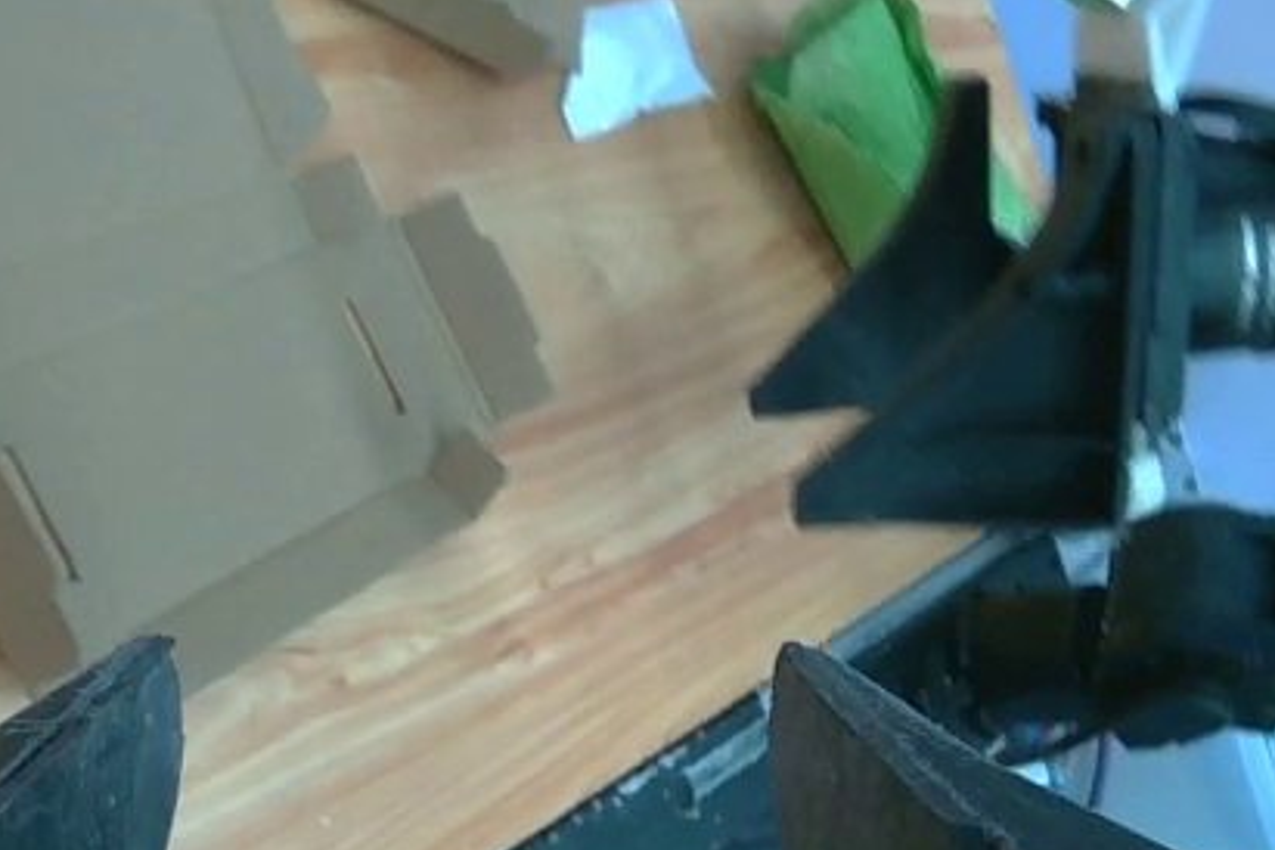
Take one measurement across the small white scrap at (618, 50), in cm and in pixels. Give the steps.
Actual size ≈ 4.7 cm
Edge pixels: (603, 6), (641, 114)
Apparent size = sqrt((641 - 603)^2 + (114 - 6)^2) = 114 px
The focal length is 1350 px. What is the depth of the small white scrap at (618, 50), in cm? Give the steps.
Depth = focal length * actual size / apparent size = 1350 * 4.7 / 114 = 55.7 cm
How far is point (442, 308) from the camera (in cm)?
46.0
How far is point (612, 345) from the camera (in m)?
0.512
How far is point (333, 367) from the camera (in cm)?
42.6
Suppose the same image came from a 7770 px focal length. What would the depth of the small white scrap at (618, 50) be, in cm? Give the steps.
Depth = focal length * actual size / apparent size = 7770 * 4.7 / 114 = 320.3 cm
